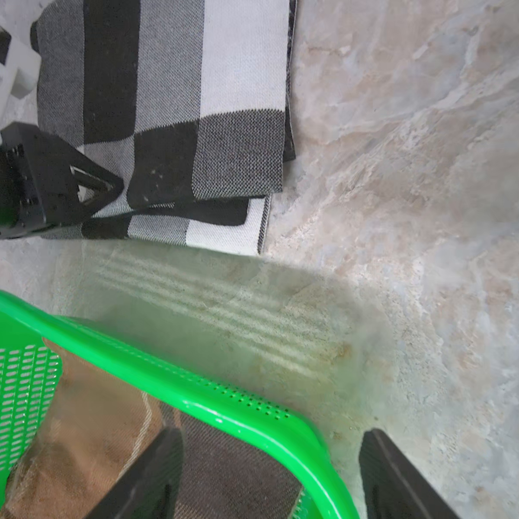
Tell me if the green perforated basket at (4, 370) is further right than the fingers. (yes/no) no
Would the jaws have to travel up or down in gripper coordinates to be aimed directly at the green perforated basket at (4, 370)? down
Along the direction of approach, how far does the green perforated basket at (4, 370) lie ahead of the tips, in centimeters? about 15.6 centimeters
